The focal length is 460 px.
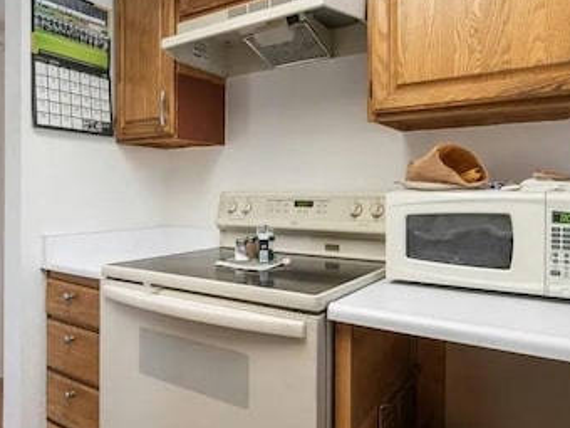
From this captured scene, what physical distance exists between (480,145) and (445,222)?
0.44m

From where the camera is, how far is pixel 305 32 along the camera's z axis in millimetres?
1526

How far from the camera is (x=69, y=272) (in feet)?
5.39

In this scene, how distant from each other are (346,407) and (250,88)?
141 cm

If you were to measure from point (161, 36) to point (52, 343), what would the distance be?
1289 mm

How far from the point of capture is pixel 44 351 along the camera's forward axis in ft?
5.76

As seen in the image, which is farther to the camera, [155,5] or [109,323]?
[155,5]

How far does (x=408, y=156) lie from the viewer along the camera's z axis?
1.64 m

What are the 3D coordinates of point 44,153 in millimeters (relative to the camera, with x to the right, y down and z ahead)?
(-953, -239, 1745)

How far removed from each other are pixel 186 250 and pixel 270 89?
79cm

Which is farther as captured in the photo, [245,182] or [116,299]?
[245,182]

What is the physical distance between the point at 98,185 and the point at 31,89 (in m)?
0.48

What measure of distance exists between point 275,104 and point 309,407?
4.19ft

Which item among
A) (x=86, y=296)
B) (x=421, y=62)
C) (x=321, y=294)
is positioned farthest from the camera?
(x=86, y=296)

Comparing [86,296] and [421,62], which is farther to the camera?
[86,296]

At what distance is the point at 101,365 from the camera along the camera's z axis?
1452 mm

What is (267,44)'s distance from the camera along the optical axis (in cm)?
163

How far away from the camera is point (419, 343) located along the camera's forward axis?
5.11ft

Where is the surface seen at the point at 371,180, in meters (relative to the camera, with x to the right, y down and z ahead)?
(0.32, -0.13, 1.72)

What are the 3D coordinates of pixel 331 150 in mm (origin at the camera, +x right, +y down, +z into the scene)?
(177, -254, 1813)

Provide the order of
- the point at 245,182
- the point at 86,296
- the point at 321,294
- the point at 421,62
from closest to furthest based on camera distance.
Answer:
the point at 321,294 < the point at 421,62 < the point at 86,296 < the point at 245,182

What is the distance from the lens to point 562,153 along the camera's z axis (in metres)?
1.42

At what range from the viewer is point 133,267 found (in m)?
1.40
